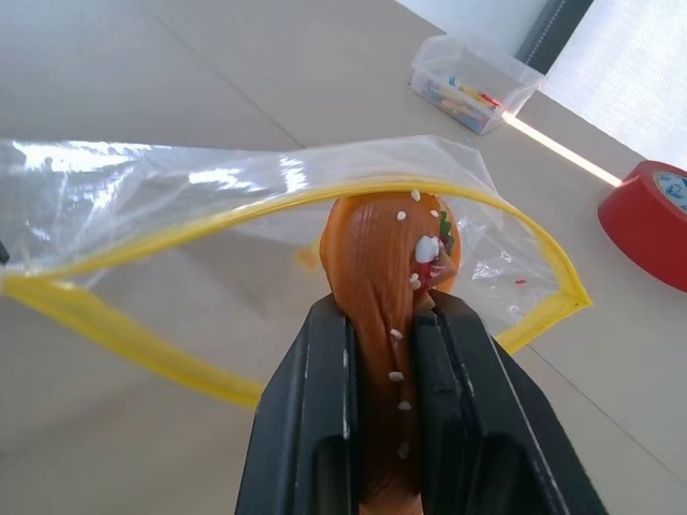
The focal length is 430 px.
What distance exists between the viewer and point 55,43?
0.27 meters

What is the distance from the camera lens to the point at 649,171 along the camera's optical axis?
0.33 metres

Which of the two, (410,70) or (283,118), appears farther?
(410,70)

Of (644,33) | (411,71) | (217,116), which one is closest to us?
(217,116)

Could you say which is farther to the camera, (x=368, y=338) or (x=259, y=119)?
(x=259, y=119)

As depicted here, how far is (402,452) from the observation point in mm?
67

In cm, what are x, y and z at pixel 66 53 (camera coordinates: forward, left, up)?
(26.7, 17.5, 13.2)

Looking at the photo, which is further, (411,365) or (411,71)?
(411,71)

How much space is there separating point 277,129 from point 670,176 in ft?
1.01

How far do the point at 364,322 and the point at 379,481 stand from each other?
0.03 m

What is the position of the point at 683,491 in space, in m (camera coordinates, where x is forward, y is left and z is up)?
(0.187, -0.155, -0.105)

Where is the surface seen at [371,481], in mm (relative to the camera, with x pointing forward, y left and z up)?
(68, -5, -36)

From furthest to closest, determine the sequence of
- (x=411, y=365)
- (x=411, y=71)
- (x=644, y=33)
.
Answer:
(x=644, y=33), (x=411, y=71), (x=411, y=365)

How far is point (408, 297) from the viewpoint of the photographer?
7.4 cm

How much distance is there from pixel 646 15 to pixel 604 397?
25.89 inches

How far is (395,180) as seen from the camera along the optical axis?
3.11 inches

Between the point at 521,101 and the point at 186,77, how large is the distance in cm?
30.5

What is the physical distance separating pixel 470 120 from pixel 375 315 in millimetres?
351

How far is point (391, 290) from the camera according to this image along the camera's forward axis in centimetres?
7.2

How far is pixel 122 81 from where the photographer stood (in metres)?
0.26

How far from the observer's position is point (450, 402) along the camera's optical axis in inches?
2.35

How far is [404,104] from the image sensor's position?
36.9 cm
